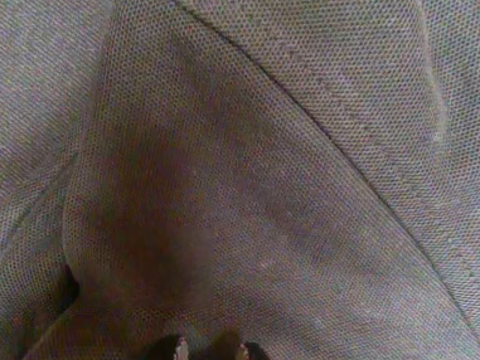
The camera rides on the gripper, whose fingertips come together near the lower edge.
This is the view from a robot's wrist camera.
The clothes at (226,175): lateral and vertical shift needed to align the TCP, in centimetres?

right by 0.4 cm, up by 3.5 cm

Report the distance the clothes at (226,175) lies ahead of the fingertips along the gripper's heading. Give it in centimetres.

about 2.7 cm

